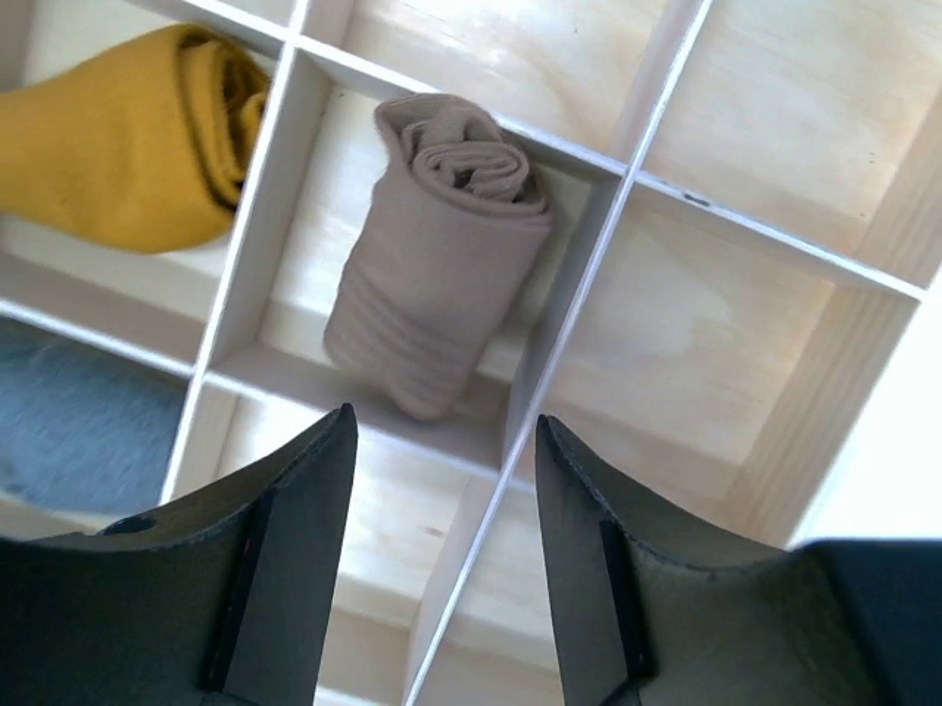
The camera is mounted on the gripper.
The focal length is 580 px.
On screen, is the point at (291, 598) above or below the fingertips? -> Below.
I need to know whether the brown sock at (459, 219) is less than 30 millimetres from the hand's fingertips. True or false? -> False.
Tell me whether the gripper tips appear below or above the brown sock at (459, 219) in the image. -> Below.
